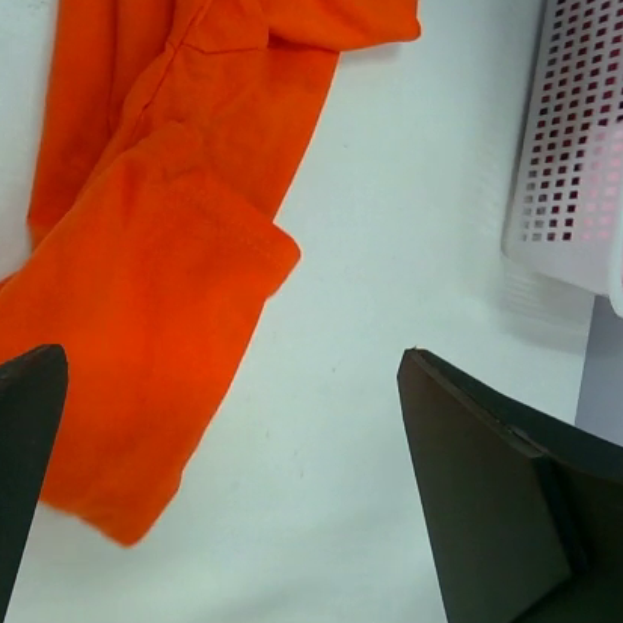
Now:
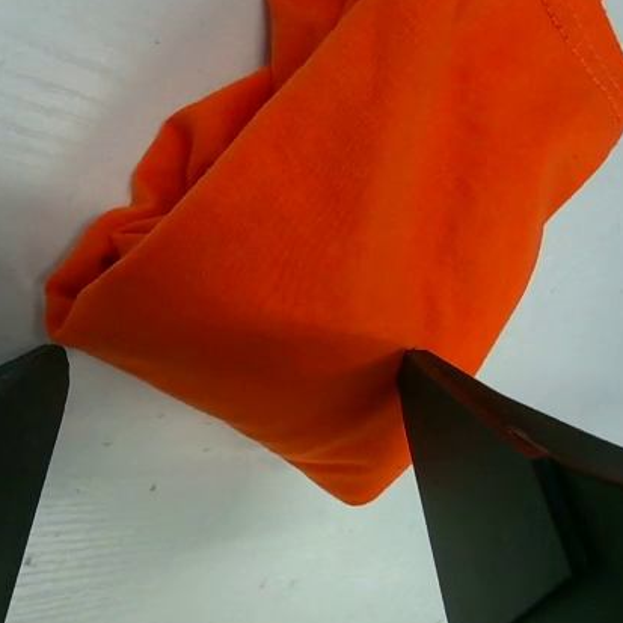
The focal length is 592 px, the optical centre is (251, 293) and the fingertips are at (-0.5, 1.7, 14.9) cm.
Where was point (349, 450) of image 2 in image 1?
[101, 501]
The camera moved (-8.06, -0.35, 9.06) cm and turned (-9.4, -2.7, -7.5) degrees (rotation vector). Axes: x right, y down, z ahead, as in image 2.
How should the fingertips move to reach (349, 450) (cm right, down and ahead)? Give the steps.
Same point in image 1: (101, 501)
Lens distortion: small
With the camera's turn undone = (101, 501) rotated by (9.4, 2.7, 7.5) degrees = (117, 377)
Disparity in x = 117 - 349 = -232 px
Pixels from centre = 117 - 251 = -134 px
Depth = (focal length * move right - pixels from centre * move ahead) / disparity = (592 * (-8.06) - (-134) * 9.06) / (-232) = (-4771.52 - (-1214.04)) / (-232) = -3557.48 / (-232) = 15.3 cm
Right of the camera = (x - centre x) * depth / focal length = (349 - 251) * 15.3 / 592 = 2.5 cm
Down from the camera = (y - centre y) * depth / focal length = (450 - 293) * 15.3 / 592 = 4.1 cm
From the fingertips = (right, down, depth) - fingertips = (2.5, 4.1, 15.3) - (-0.5, 1.7, 14.9) = (3.0, 2.4, 0.4) cm
Between the fingers? maybe
